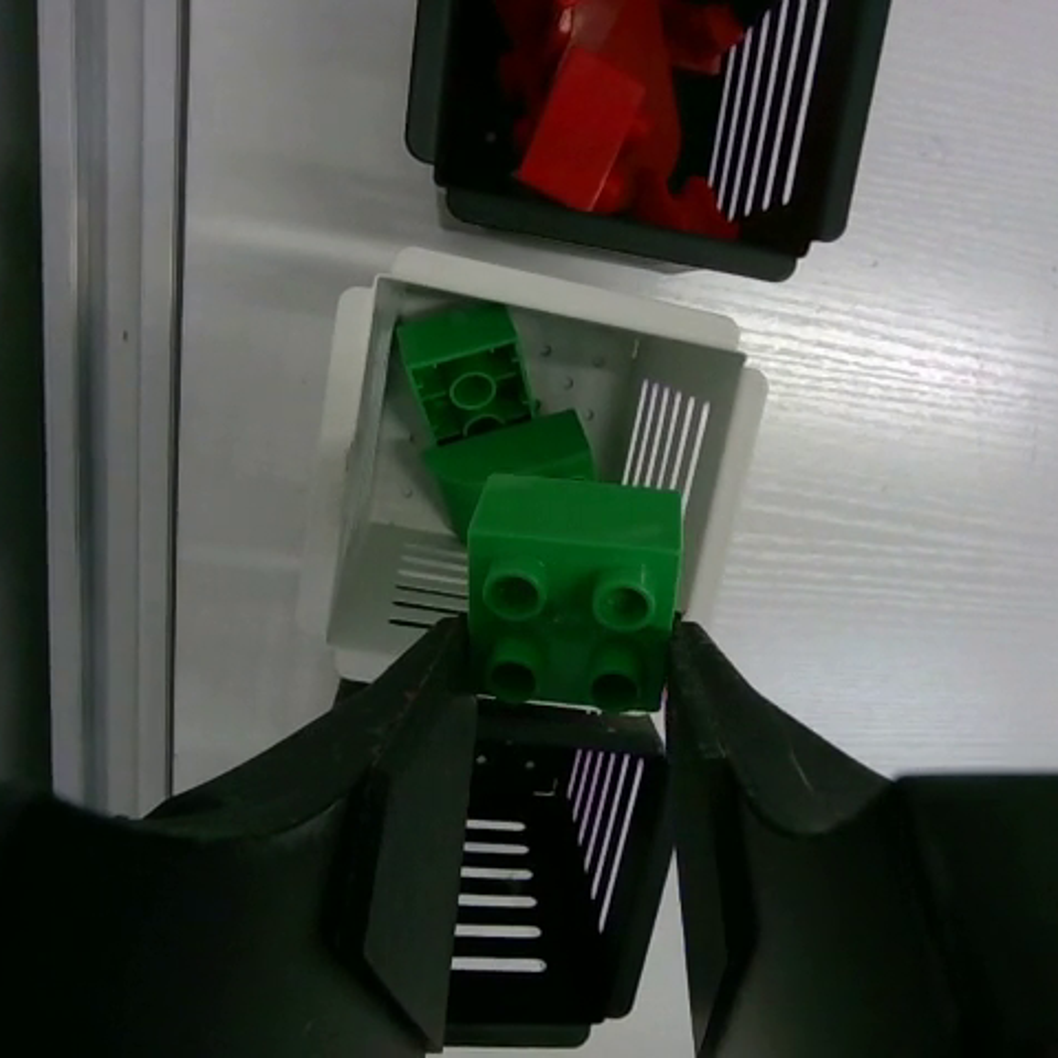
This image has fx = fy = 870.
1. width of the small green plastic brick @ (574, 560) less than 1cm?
Nope.
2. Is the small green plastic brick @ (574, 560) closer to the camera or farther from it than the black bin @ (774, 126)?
Closer.
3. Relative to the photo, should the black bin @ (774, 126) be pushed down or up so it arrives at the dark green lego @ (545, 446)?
Down.
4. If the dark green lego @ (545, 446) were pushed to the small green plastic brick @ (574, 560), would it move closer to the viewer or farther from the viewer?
Closer.
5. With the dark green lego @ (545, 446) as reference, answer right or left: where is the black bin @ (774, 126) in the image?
Right.
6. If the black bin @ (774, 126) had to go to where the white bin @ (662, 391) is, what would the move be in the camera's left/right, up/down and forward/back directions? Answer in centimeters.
2.3cm left, 5.4cm down, 4.0cm forward.
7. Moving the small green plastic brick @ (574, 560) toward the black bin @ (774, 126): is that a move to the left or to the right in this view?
Right.
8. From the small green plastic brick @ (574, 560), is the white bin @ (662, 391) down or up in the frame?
Up.
